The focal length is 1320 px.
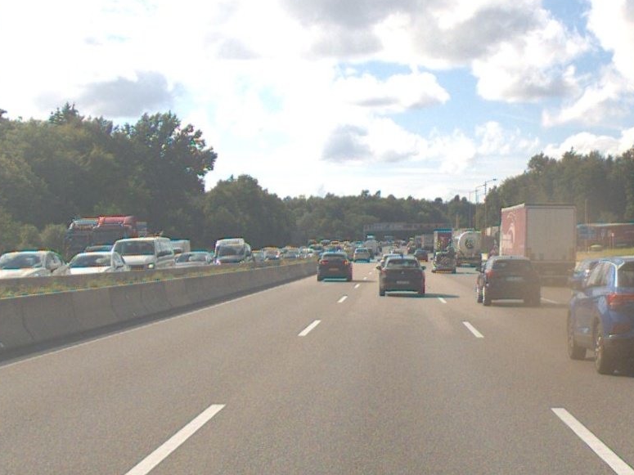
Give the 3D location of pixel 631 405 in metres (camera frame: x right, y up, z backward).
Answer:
(3.31, -1.68, -13.69)

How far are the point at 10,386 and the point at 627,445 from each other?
26.5 feet

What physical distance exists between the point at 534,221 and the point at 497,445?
5358 centimetres

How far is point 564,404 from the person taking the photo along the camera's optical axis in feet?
45.1

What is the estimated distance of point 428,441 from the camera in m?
11.0

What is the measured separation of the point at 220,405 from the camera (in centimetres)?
1374

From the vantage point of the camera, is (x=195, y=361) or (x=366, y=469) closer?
(x=366, y=469)

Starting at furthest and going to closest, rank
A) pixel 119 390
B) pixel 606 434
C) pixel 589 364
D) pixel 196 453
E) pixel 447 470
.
pixel 589 364 > pixel 119 390 > pixel 606 434 > pixel 196 453 > pixel 447 470

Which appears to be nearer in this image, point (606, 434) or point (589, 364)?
point (606, 434)

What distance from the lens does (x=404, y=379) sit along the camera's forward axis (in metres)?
16.6

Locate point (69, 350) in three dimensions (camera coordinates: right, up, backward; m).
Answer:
(-4.00, -1.75, -21.84)

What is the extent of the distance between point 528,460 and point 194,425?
342cm

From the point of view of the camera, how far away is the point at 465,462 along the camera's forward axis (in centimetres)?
983

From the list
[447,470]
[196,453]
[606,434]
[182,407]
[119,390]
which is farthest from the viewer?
[119,390]

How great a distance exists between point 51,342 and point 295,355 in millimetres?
5315

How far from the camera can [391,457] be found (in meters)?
10.2

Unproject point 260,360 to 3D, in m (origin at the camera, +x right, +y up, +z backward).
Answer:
(-0.82, -1.72, -19.43)

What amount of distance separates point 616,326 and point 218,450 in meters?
7.70

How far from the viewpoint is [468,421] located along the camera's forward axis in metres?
12.4

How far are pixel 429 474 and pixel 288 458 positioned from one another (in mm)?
1375

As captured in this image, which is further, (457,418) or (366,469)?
(457,418)

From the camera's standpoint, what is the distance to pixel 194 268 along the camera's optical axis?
49.7 metres

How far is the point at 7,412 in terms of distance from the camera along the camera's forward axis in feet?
43.4
